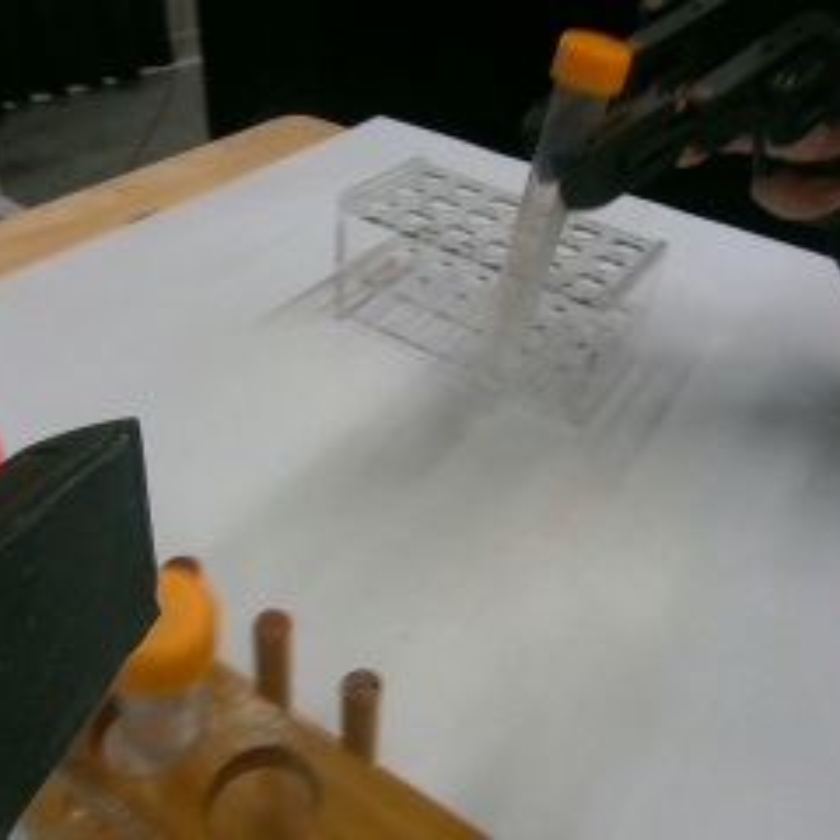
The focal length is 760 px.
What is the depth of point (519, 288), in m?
0.262
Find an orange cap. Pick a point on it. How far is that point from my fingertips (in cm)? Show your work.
Where the fingertips would meet: pixel (516, 471), depth: about 11.4 cm
Orange cap: pixel (593, 57), depth: about 21.2 cm
Forward = object depth - fingertip depth = 21.2 - 11.4 = 9.8 cm
Right of the fingertips: about 3.0 cm
Down from the fingertips: about -10.9 cm
Total distance = sqrt(forward^2 + right^2 + down^2) = sqrt(9.8^2 + 3.0^2 + (-10.9)^2) = 15.0 cm
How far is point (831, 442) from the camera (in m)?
0.393
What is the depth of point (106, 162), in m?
1.987
